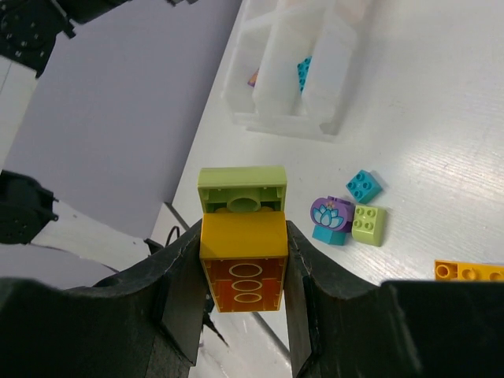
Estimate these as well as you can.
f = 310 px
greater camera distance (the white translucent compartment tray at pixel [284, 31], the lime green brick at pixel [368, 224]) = white translucent compartment tray
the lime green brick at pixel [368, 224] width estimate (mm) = 36
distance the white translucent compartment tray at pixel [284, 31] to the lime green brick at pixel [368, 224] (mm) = 340
